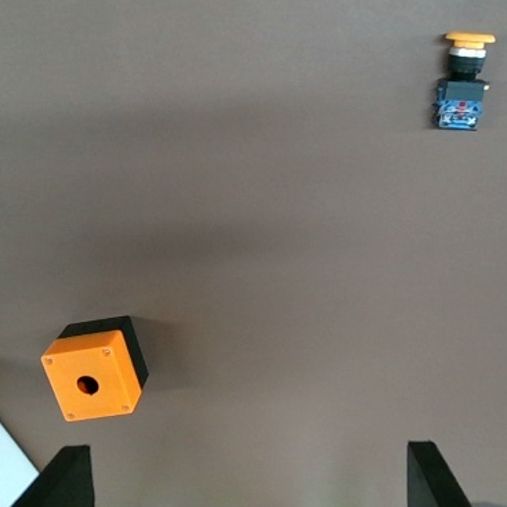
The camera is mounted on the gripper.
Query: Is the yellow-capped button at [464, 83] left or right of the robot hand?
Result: right
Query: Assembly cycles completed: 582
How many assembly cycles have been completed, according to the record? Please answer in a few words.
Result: 582 assembly cycles
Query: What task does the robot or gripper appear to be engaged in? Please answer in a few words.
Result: Assembling a push-button control box
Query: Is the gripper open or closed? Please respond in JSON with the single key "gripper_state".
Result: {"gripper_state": "open"}
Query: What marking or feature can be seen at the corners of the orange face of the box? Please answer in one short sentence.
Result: There are small round screw holes near its corners.
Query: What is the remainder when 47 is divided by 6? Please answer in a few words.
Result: The remainder is 5
